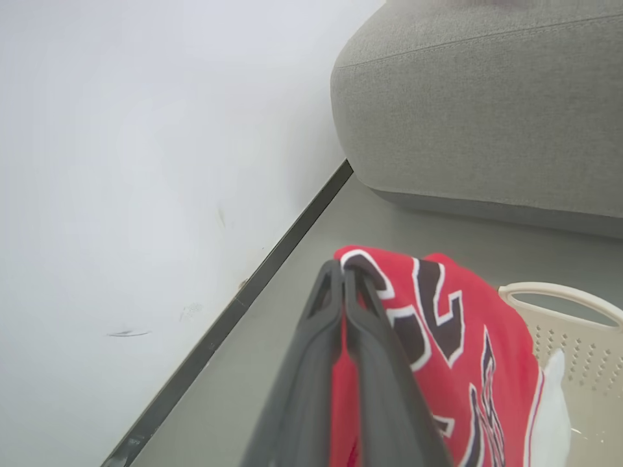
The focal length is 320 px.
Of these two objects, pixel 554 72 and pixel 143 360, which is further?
pixel 143 360

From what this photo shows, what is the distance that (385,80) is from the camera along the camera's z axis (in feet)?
1.41

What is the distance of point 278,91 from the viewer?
64.9cm

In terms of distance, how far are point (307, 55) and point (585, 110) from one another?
55.8cm

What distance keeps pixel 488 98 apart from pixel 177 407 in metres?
0.73

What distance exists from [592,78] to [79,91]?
2.035ft

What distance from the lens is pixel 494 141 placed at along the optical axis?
35.5 centimetres

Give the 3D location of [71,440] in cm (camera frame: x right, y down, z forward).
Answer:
(-38.6, 33.3, 53.3)

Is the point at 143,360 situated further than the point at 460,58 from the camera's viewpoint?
Yes

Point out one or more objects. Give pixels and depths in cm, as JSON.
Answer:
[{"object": "dark baseboard", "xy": [243, 299], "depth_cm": 69.6}, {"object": "white wall", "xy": [96, 161], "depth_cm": 48.7}]

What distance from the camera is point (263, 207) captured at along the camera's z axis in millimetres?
686

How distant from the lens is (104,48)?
0.46 meters

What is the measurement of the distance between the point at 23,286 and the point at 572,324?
66.5cm

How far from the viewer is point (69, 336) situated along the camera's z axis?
1.670 ft

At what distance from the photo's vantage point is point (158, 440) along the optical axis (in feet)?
1.97

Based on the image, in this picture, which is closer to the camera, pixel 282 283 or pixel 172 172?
pixel 172 172

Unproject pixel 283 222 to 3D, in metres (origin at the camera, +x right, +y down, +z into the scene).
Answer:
(-0.062, -0.025, 0.728)

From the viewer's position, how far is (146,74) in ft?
1.64
